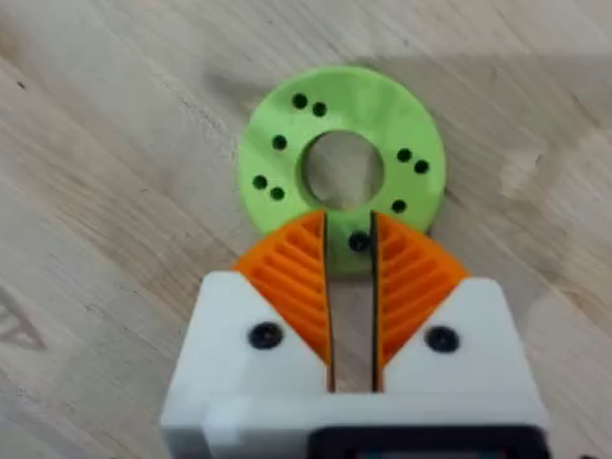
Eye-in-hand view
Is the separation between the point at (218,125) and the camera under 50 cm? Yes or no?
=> Yes.
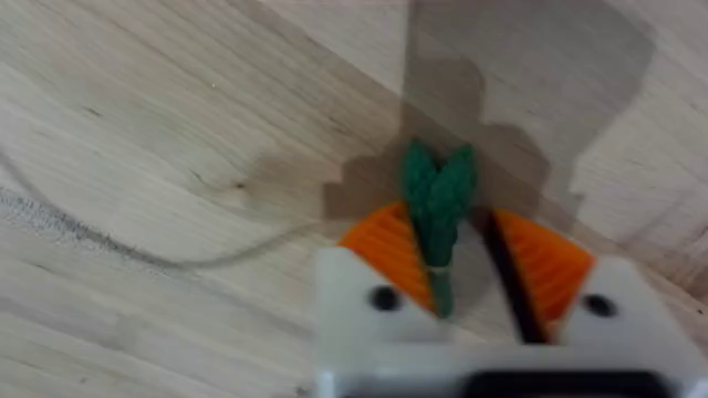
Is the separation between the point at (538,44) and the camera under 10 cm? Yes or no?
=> No.
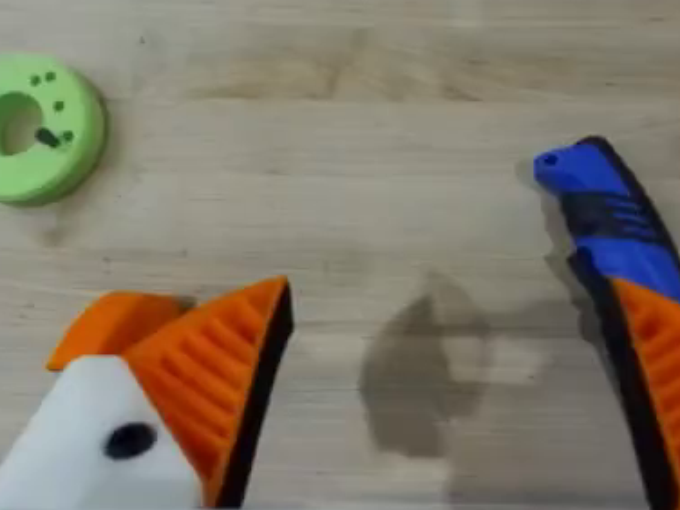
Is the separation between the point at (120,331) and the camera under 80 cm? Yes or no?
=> Yes.
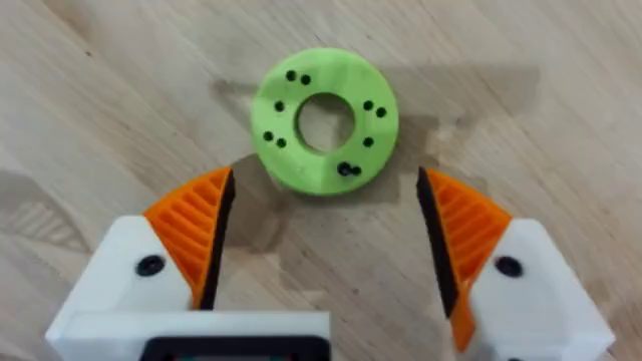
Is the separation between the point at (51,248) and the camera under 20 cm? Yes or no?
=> No.
